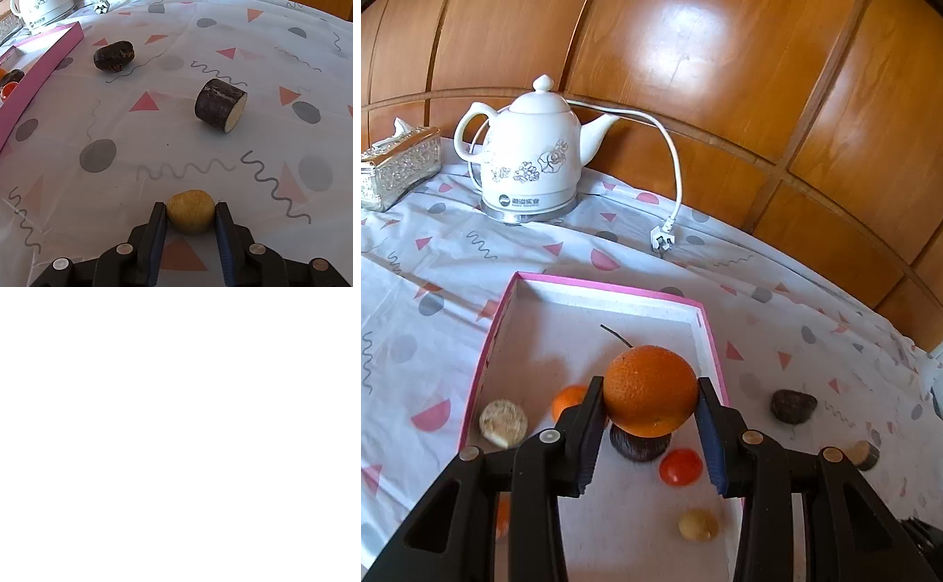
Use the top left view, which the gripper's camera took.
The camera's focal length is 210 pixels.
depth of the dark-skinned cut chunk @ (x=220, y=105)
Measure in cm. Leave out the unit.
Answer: 14.2
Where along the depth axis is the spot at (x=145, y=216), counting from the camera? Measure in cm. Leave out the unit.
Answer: 12.7
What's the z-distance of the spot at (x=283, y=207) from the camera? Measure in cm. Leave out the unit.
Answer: 12.1
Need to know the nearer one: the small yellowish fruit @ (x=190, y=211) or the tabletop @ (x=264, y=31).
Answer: small yellowish fruit
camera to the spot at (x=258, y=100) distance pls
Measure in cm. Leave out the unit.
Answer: 18.3
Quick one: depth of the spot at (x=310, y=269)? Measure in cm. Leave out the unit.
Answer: 6.0
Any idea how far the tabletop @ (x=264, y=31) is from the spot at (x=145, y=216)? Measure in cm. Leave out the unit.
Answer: 28.9
